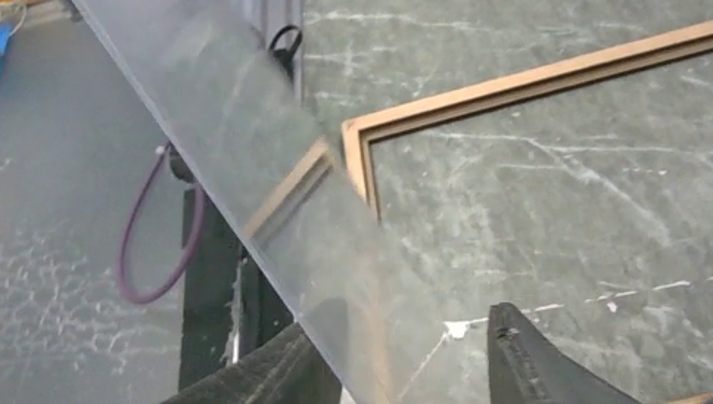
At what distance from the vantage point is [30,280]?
0.687 metres

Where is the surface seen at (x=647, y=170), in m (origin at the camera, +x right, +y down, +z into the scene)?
(0.250, -0.028, 0.524)

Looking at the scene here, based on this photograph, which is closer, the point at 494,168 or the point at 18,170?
the point at 494,168

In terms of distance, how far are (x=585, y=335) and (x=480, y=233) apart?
12.6 centimetres

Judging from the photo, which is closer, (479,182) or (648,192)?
(648,192)

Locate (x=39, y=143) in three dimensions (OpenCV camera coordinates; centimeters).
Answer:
(-35.8, -6.5, 78.2)

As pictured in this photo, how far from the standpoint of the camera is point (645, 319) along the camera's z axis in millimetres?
468

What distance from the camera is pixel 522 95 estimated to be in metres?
0.598

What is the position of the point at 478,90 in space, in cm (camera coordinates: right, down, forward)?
(11.6, -10.5, 60.2)

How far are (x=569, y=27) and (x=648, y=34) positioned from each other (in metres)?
0.077

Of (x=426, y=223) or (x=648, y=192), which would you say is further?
(x=426, y=223)

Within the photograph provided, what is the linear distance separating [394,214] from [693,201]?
258 mm

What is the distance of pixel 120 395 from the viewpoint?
0.588 m

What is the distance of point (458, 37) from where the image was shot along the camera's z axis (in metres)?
0.661

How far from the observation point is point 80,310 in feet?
2.129

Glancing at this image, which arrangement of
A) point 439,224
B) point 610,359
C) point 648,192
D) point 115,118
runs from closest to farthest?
point 610,359 < point 648,192 < point 439,224 < point 115,118

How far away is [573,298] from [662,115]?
18.9 centimetres

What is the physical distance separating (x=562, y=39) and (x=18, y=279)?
599 mm

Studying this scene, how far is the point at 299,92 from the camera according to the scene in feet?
2.284

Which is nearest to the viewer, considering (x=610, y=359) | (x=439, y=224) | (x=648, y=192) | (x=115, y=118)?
(x=610, y=359)

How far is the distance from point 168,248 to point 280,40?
0.256 metres

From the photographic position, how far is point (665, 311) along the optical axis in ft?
1.525

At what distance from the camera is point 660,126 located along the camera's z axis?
0.539m
